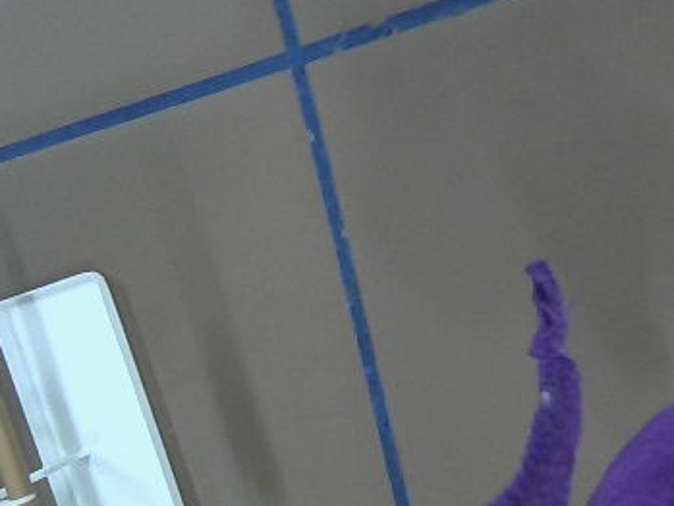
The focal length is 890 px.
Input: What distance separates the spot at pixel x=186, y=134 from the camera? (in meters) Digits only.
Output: 0.559
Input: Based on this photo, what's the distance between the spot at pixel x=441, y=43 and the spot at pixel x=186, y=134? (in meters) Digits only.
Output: 0.172
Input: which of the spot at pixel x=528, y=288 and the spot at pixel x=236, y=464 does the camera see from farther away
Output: spot at pixel x=236, y=464
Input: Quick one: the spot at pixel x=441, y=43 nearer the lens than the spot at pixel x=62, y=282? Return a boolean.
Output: true
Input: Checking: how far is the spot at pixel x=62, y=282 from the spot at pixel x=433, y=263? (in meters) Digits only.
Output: 0.273
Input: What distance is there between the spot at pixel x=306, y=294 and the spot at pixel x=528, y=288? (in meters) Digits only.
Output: 0.137
